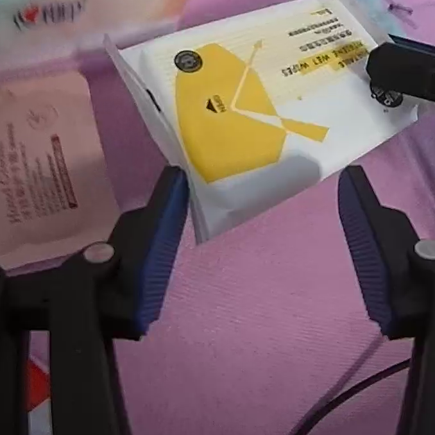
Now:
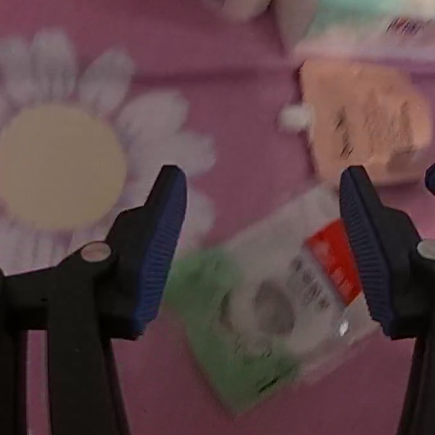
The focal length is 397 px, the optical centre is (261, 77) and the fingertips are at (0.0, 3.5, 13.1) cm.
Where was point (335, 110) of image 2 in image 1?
out of view
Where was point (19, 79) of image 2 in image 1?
out of view
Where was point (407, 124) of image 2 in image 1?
[63, 166]
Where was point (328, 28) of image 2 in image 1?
out of view
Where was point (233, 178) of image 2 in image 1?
out of view
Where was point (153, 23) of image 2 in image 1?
out of view
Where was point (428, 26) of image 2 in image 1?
[90, 1]
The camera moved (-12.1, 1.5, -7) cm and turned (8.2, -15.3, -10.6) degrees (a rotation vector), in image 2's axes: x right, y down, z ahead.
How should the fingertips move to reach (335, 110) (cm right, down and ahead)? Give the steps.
Match in image 1: out of view, so can't triangulate
Depth by eye ≈ 20.7 cm
Right of the camera = (x − centre x) × depth / focal length = (335 − 261) × 20.7 / 397 = 3.9 cm
Down from the camera = (y − centre y) × depth / focal length = (110 − 77) × 20.7 / 397 = 1.7 cm
From the fingertips = (right, down, depth) − fingertips = (3.9, 1.7, 20.7) − (0.0, 3.5, 13.1) = (3.9, -1.8, 7.6) cm
Between the fingers? no
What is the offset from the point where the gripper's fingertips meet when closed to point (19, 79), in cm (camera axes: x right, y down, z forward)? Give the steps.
Match in image 1: out of view, so can't triangulate
Depth by eye ≈ 16.5 cm
Right of the camera ≈ -11.7 cm
Down from the camera ≈ 0.1 cm
From the fingertips = (right, down, depth) − fingertips = (-11.7, 0.1, 16.5) − (0.0, 3.5, 13.1) = (-11.7, -3.4, 3.4) cm
Between the fingers? no
